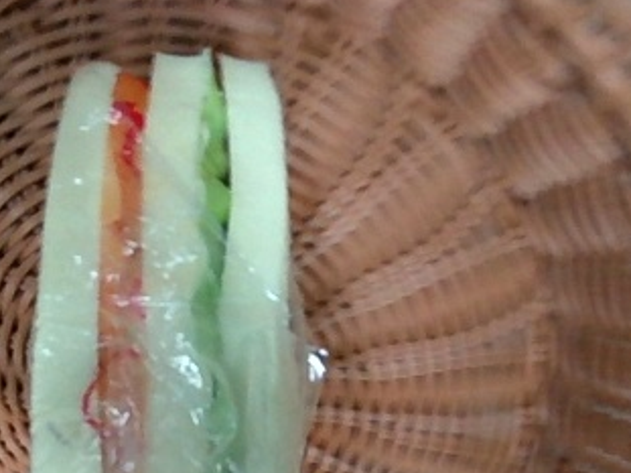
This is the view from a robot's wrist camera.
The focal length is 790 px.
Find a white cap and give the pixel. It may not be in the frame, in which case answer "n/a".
n/a
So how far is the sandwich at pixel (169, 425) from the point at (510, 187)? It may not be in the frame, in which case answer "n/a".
Roughly 11.3 cm.
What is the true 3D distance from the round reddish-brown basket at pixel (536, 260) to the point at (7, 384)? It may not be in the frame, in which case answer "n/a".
Roughly 15.9 cm.
